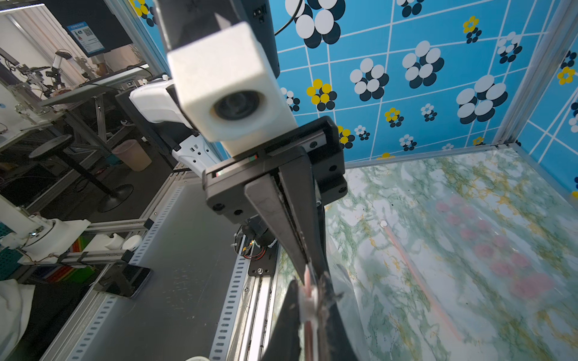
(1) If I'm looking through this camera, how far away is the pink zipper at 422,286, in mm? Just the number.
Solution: 427
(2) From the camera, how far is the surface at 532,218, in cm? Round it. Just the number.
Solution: 47
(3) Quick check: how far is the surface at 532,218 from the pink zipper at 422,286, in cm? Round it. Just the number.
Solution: 32
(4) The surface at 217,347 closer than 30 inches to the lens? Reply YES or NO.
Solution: YES
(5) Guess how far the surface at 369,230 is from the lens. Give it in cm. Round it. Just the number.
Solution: 54
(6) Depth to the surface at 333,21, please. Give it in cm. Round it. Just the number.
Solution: 48
